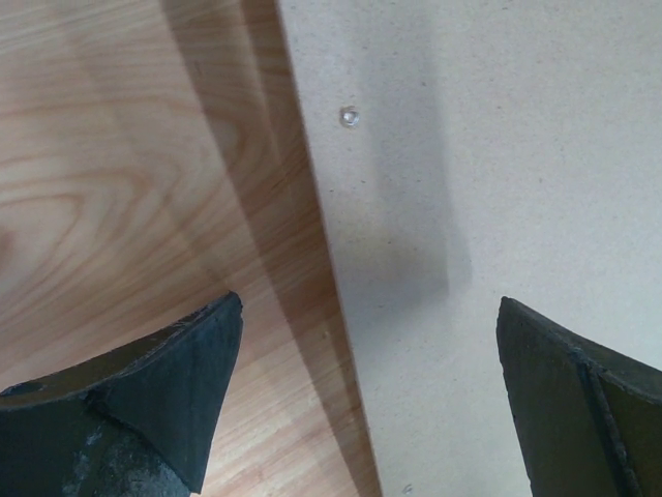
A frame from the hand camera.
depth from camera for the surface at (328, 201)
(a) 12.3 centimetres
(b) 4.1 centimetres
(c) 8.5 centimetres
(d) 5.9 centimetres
a
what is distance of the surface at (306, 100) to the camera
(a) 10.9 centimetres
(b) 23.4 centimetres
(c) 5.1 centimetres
a
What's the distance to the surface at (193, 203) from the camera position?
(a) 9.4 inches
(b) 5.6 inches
b
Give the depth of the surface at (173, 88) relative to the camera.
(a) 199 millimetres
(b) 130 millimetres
b
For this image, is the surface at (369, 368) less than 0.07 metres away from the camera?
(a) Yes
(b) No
b
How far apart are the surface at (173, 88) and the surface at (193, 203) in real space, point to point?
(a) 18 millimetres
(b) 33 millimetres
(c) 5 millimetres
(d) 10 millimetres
b
